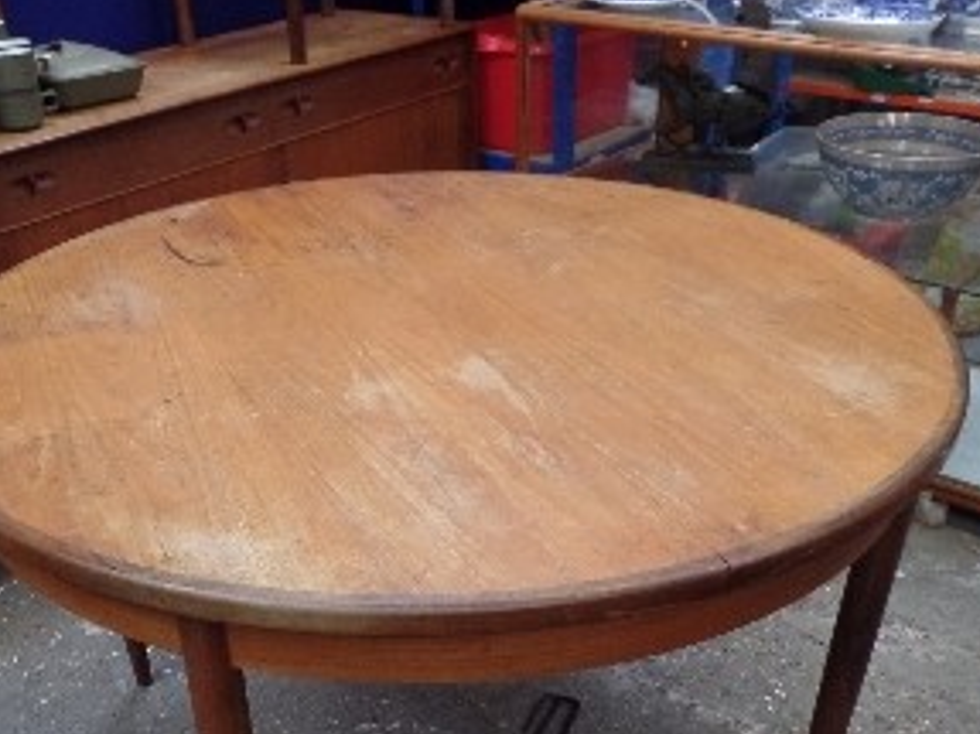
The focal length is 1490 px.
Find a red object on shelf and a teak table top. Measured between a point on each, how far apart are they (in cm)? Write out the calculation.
Red object on shelf: pixel (592, 83), depth ≈ 333.3 cm
Teak table top: pixel (438, 442), depth ≈ 157.8 cm
Gap across the image ≈ 95.4 cm
Depth gap = 333.3 − 157.8 = 175.5 cm
Distance = √(gap across the image² + depth gap²) = √(95.4² + 175.5²) = 199.8 cm
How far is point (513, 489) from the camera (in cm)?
150.2
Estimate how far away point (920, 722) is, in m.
2.26
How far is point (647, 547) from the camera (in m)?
1.42
